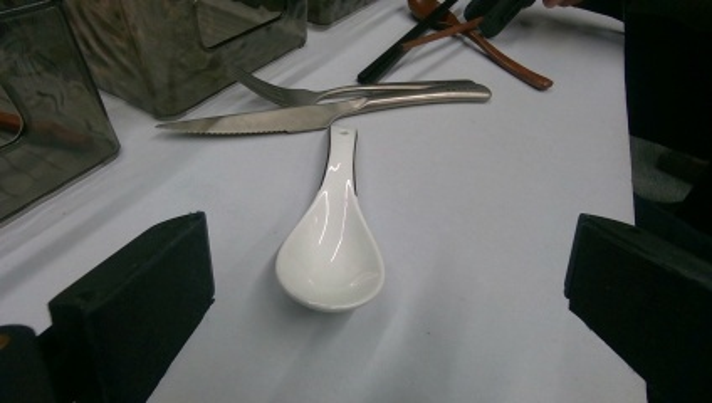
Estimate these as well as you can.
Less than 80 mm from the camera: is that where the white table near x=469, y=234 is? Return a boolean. false
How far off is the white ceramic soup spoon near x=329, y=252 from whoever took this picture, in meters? around 0.155 m
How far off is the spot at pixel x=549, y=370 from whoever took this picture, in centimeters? around 14.4 cm
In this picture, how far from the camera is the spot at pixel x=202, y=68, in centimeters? around 21.7 cm
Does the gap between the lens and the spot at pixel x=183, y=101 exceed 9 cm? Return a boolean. true
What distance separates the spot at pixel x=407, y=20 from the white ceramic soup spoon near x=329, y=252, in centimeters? around 30.4 cm
